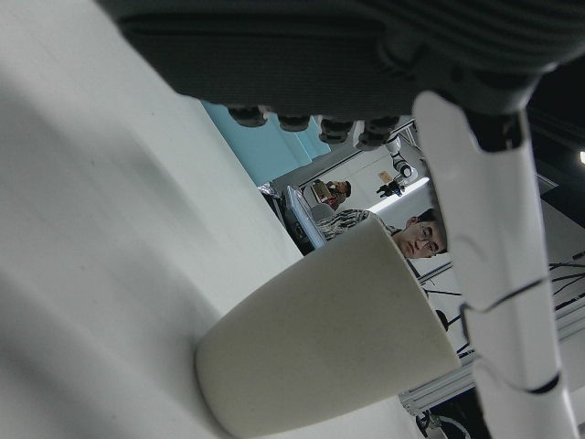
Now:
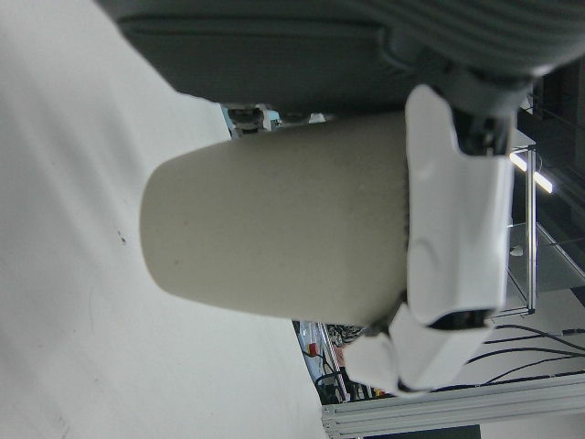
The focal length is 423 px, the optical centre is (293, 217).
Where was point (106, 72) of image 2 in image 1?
[211, 208]
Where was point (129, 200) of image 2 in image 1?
hidden
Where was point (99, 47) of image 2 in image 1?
[199, 190]
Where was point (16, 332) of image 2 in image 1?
out of view
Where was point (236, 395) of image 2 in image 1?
[364, 417]
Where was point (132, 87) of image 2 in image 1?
[222, 207]
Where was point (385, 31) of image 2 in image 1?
on the gripper
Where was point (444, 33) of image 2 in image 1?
on the gripper
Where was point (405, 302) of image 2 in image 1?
on the gripper
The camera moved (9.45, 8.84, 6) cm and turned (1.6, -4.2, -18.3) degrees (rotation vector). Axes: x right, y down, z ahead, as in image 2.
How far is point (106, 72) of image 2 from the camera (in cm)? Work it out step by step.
Same point in image 1: (211, 208)
Lens distortion: small
Without the rotation = (211, 208) rotated by (-1.6, 4.2, 18.3) degrees = (247, 200)
Disparity in x = 247 - 106 = 141 px
Pixels from centre = 247 - 293 = -46 px
Depth = (focal length * move right - pixels from centre * move ahead) / disparity = (423 * 9.45 - (-46) * 6) / 141 = (3997.35 - (-276)) / 141 = 4273.35 / 141 = 30.3 cm
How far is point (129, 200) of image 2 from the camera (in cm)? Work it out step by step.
Same point in image 1: hidden, so can't triangulate
Depth by eye: about 29.8 cm
